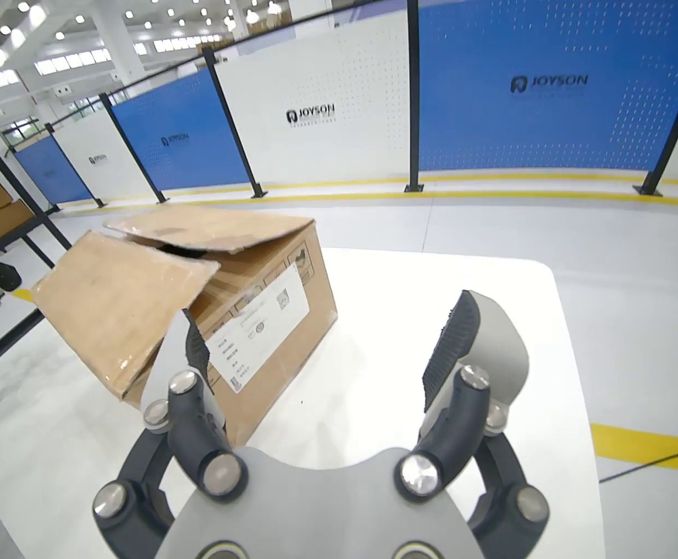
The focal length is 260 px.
1. Is point x=269, y=33 further away from the camera than point x=67, y=166? (yes/no)
no
2. How far is point x=122, y=355 from where the picture was taken?
0.19 metres
3. Where along the depth axis is point x=191, y=134, counting from the camera?
2.39 metres
